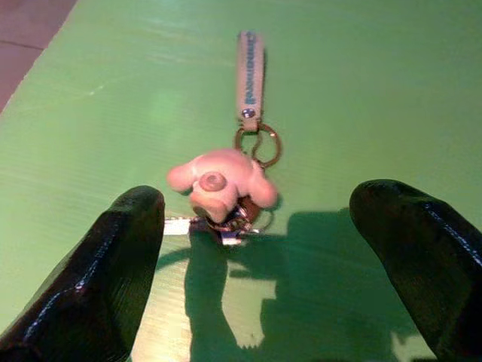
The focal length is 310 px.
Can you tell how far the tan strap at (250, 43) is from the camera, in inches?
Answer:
7.0 in
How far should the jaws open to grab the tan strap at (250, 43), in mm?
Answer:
14 mm
